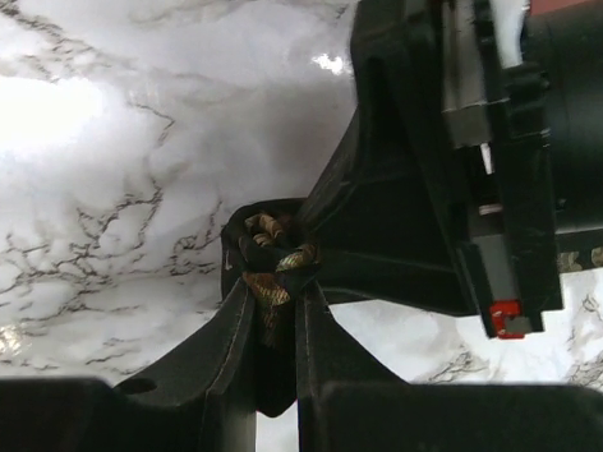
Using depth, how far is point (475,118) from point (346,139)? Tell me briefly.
It's about 7.6 centimetres.
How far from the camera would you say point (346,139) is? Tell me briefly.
Maybe 15.8 centimetres.
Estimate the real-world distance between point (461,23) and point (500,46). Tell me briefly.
roughly 1.2 centimetres
